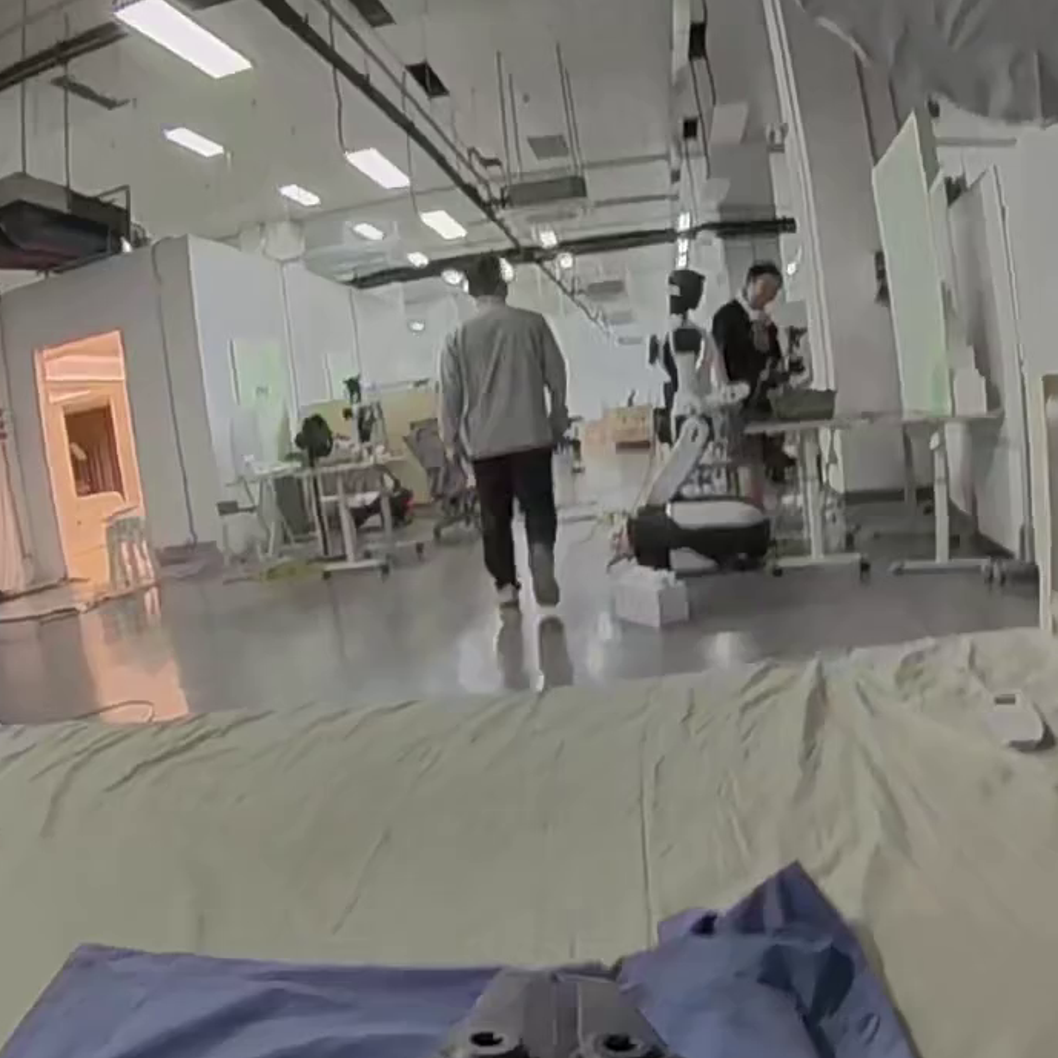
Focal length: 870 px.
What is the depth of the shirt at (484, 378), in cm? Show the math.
Actual span ≈ 56.4 cm
Opposite edges: (441, 378), (564, 378)
Span in the image = 564 − 441 = 123 px
Depth = focal length × actual span / span in the image = 870 × 56.4 / 123 = 398.9 cm
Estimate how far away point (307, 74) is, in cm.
661.6
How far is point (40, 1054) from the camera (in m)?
0.51
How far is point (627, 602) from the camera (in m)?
3.58
